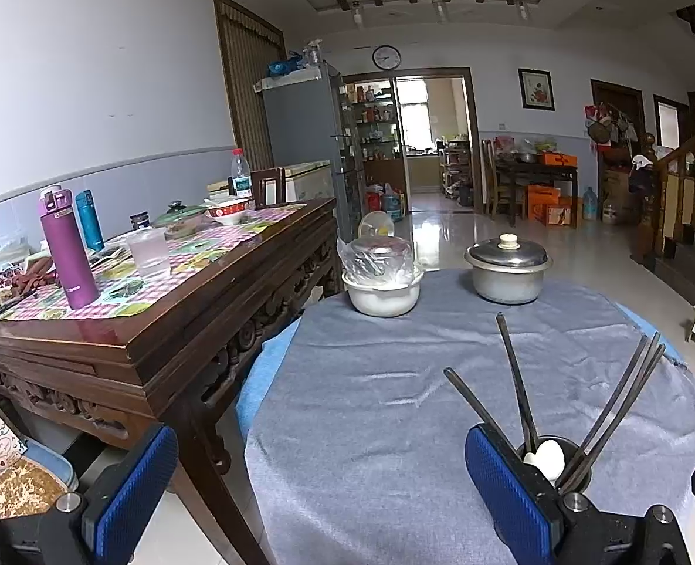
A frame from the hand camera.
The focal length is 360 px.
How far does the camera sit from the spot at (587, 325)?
Depth: 0.651 meters.

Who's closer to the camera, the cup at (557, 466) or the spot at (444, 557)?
The cup at (557, 466) is closer.

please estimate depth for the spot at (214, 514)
0.480 meters or so.

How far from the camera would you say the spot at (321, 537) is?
0.318 meters from the camera.

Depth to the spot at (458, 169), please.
About 4.906 meters from the camera.

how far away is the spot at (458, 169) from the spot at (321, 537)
Best guess: 5.245 meters.

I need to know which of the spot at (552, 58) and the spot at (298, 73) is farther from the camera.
Probably the spot at (552, 58).

